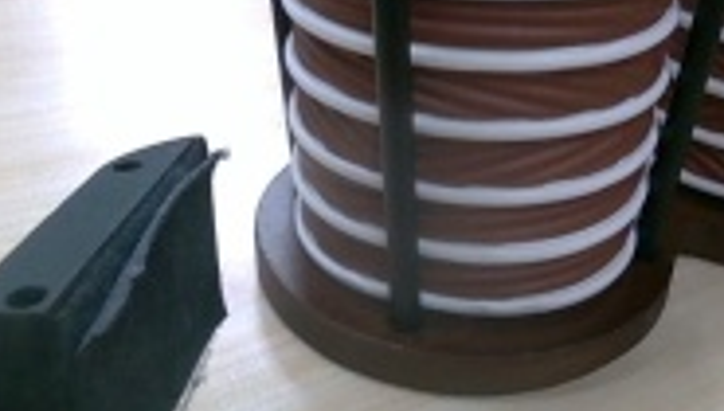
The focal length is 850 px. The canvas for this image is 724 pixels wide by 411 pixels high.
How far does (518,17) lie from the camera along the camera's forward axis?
149 mm

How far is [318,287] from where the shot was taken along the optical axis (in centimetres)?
20.0

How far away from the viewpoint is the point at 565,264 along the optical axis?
182 millimetres

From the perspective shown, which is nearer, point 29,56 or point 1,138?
point 1,138

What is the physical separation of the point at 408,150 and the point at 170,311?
83 millimetres

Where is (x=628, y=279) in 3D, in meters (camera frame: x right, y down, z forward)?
(0.064, 0.018, 0.200)

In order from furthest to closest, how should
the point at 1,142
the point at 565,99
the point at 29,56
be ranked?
the point at 29,56 → the point at 1,142 → the point at 565,99

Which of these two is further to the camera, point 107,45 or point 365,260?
point 107,45

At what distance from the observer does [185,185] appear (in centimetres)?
9.1

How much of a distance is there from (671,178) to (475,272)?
5.5 centimetres

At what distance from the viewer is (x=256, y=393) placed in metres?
0.186

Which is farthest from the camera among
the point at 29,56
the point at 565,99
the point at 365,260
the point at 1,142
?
the point at 29,56

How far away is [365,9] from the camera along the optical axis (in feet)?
0.520

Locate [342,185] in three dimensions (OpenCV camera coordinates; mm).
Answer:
(-4, -4, 185)

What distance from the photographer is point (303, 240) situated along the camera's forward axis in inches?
8.23

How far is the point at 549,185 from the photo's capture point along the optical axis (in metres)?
0.169

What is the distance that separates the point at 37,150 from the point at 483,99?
0.169 meters

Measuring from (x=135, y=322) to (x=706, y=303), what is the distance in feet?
0.565

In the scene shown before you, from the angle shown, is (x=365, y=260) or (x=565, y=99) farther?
(x=365, y=260)

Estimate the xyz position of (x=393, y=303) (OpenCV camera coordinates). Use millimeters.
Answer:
(7, 21, 184)

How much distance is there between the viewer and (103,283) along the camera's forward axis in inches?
2.93

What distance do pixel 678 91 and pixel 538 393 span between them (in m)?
0.074
